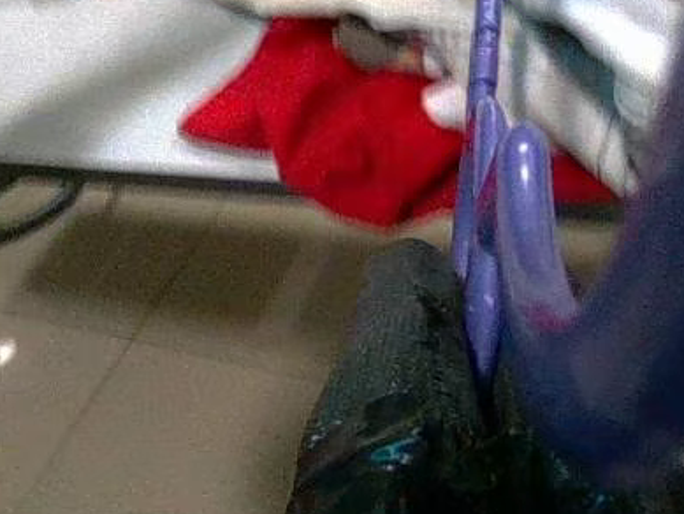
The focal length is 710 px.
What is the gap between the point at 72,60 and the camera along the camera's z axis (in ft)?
1.20

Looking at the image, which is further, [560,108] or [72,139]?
[72,139]

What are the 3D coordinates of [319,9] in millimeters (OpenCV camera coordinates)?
(-9, -96, 270)

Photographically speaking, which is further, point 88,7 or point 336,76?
point 88,7

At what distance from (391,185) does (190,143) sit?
93 mm

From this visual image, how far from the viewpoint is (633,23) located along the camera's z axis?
17.9cm

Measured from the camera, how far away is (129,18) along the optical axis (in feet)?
1.24

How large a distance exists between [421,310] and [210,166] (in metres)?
0.21

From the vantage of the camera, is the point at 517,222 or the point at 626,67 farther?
the point at 626,67

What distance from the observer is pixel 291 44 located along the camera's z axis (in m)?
0.29

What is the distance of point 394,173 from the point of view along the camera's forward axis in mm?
241

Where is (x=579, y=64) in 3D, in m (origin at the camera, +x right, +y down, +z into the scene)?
(0.071, -0.057, 0.201)

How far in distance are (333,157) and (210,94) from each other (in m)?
0.07

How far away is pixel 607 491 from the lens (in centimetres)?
5.9

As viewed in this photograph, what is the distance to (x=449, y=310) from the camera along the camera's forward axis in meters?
0.07

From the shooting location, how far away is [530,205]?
7.0 cm

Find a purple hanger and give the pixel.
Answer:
(487, 122)
